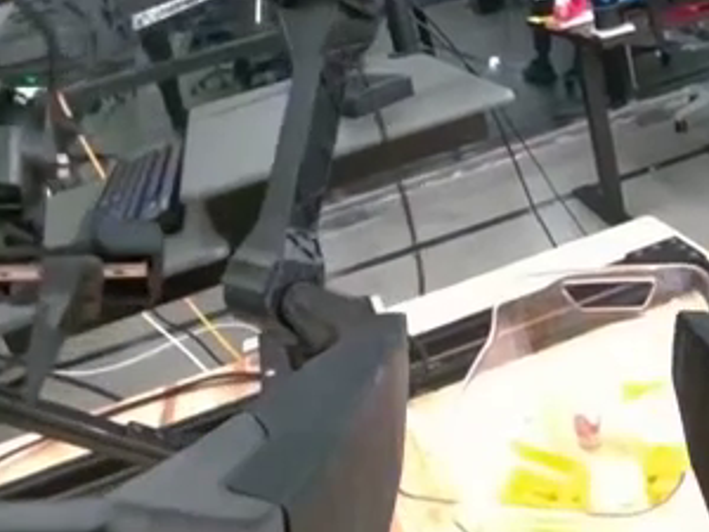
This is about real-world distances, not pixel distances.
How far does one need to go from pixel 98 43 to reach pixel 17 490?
1.362 feet

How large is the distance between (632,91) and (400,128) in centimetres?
296.4

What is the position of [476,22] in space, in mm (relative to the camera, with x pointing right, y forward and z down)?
(578, 3517, -1158)

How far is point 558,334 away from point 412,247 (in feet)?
7.680

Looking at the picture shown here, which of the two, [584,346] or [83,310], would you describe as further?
[584,346]

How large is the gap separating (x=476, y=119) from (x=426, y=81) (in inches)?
6.87

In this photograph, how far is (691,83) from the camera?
360.5 cm

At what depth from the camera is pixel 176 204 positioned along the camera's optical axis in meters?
1.123

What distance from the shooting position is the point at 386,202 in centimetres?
356.6

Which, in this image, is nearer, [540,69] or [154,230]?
[154,230]

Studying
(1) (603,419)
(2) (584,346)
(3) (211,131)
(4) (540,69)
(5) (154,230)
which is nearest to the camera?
(5) (154,230)

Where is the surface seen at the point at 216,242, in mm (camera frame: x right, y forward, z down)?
(-176, 1041, -33)

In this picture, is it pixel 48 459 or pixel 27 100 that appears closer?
pixel 27 100

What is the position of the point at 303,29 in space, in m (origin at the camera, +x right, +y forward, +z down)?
(-0.042, 0.656, -0.203)

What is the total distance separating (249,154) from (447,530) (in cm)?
67.3

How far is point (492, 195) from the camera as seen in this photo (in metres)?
3.288

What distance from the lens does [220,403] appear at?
76.9 cm

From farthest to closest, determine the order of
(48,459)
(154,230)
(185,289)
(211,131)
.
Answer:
(211,131) → (185,289) → (48,459) → (154,230)

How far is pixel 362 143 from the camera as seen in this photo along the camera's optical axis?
3.326 ft

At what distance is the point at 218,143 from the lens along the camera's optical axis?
3.944ft

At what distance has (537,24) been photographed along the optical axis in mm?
2589

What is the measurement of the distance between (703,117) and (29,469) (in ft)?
10.812

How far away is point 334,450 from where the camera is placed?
0.072 meters
